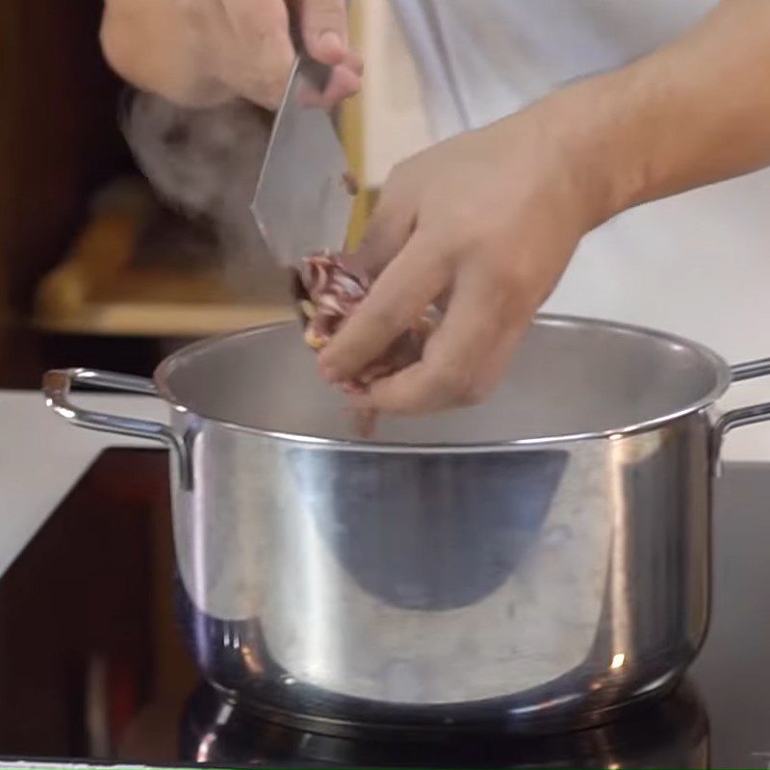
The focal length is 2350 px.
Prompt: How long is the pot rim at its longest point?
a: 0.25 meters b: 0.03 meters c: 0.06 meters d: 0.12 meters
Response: a

